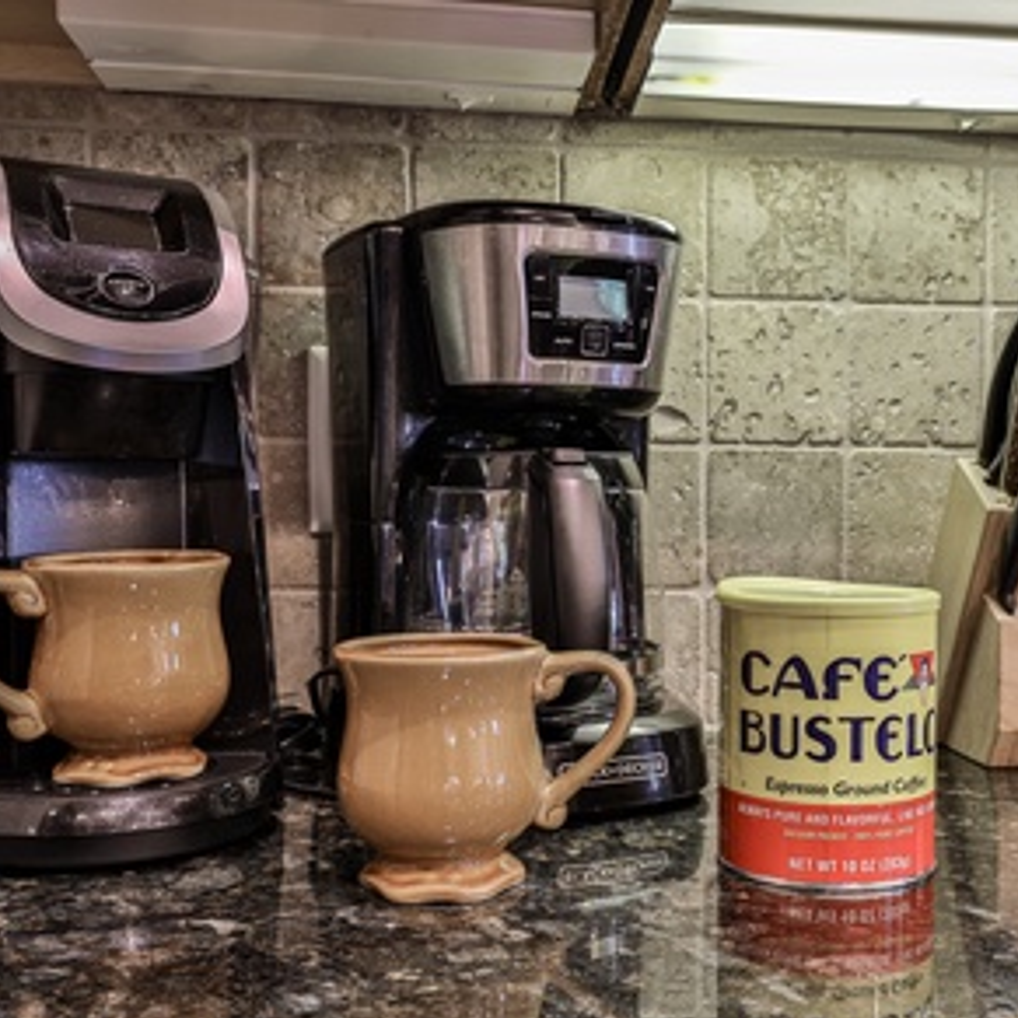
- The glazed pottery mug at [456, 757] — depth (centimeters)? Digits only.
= 102.6
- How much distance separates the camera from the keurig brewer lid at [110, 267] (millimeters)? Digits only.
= 1099
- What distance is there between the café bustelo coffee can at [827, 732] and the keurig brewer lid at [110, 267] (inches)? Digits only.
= 16.2
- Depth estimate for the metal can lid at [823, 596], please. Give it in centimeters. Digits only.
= 105.3
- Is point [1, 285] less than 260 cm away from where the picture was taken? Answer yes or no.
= Yes
